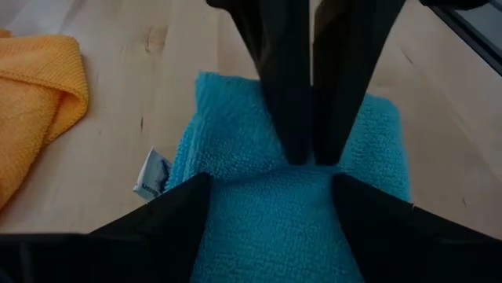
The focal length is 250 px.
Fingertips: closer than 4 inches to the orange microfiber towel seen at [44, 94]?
No
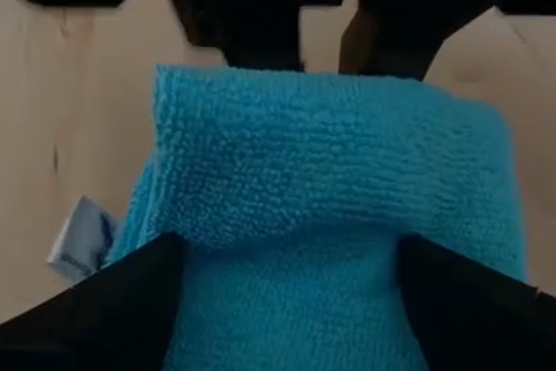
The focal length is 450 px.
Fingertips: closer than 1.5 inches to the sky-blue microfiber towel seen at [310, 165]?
Yes
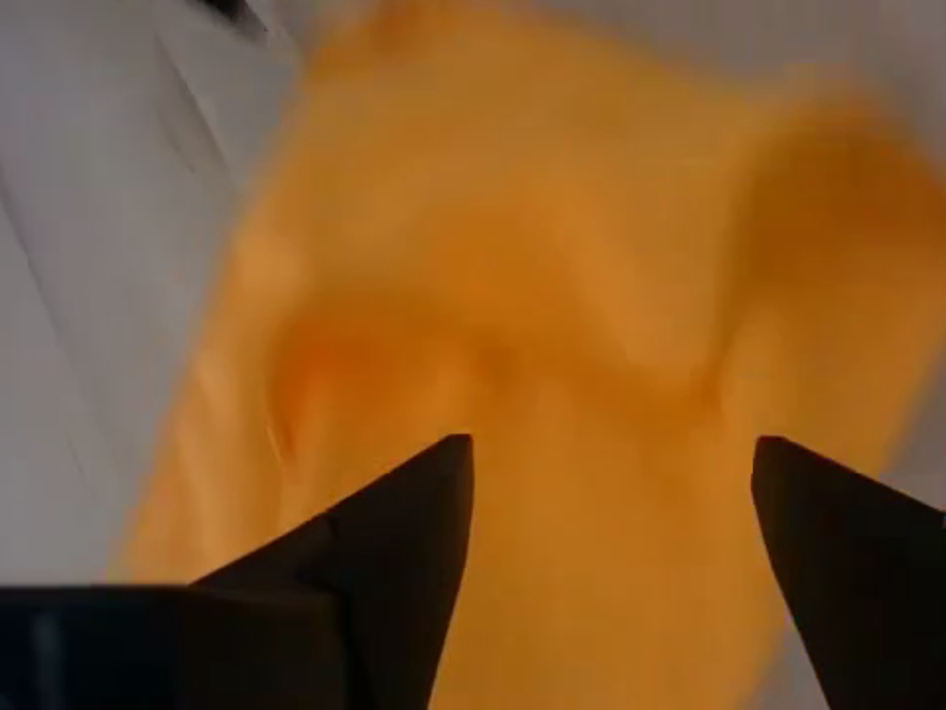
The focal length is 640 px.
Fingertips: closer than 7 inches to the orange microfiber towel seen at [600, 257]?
Yes
